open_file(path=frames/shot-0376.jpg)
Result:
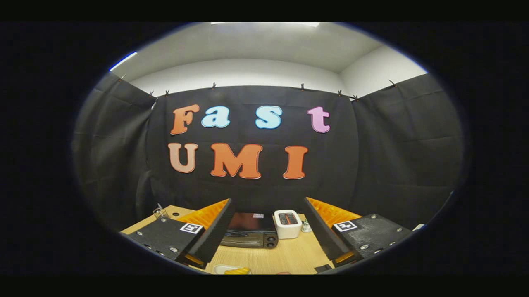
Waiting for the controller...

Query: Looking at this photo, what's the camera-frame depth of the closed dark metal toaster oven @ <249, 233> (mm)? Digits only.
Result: 454
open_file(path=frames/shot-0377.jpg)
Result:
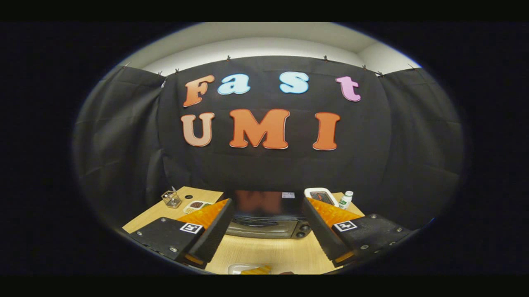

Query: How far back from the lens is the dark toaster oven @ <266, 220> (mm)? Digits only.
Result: 364
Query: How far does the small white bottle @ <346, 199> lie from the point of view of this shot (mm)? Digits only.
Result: 519
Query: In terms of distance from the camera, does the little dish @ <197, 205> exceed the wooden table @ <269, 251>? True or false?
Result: True.
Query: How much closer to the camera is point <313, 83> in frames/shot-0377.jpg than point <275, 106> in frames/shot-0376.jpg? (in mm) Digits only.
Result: 255
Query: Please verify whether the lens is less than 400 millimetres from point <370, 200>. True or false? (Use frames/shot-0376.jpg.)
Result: False.
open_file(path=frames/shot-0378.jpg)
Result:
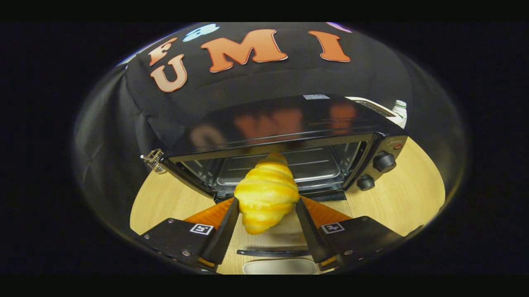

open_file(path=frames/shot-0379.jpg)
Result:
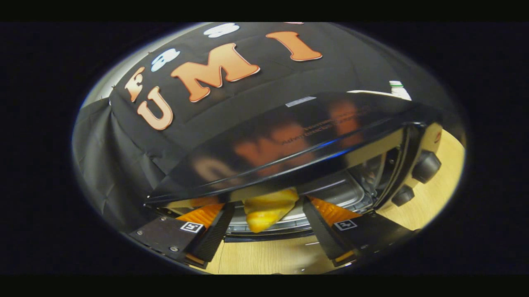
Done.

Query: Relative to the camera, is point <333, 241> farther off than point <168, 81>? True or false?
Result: False.
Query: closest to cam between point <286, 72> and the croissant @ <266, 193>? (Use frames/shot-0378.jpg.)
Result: croissant @ <266, 193>
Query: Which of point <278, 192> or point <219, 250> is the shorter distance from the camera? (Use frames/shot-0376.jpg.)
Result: point <219, 250>
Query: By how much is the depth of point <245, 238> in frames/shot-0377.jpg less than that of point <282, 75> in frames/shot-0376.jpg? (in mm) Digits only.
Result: 1183
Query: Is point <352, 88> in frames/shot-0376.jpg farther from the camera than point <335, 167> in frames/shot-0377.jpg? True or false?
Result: True.
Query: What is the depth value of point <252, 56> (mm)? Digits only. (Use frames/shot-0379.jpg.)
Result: 435
